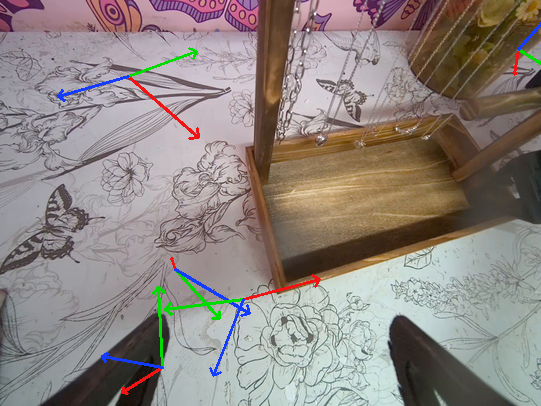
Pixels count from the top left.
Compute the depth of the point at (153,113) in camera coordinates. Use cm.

31.1 cm

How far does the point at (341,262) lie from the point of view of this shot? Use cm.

24.9 cm

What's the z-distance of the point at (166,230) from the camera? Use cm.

25.2 cm

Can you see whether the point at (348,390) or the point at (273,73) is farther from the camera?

The point at (348,390)

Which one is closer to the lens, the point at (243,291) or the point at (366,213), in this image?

The point at (243,291)

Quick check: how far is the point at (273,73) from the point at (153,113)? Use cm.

23.1 cm

